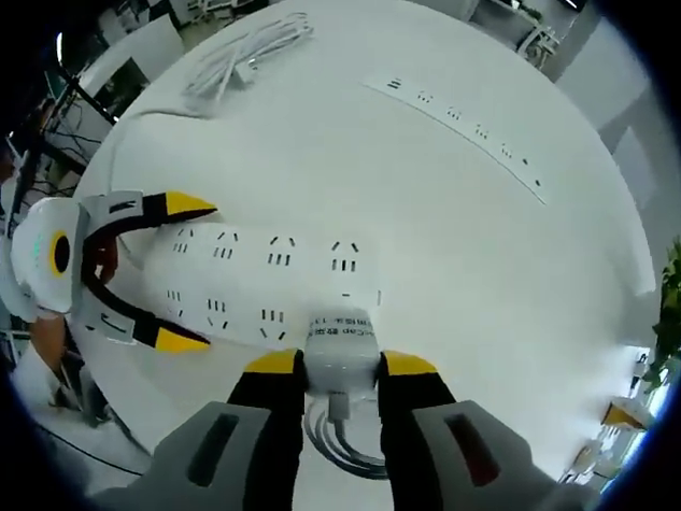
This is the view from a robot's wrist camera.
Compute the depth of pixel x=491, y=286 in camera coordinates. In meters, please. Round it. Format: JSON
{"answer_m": 0.18}
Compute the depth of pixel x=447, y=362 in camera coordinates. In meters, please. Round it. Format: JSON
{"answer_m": 0.17}
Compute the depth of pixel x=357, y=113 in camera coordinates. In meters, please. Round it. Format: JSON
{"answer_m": 0.21}
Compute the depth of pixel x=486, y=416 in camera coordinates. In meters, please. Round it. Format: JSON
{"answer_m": 0.04}
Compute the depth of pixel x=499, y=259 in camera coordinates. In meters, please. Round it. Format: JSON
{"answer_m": 0.19}
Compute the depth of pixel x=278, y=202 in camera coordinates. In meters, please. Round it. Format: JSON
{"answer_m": 0.19}
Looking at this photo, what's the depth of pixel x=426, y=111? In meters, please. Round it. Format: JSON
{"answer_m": 0.22}
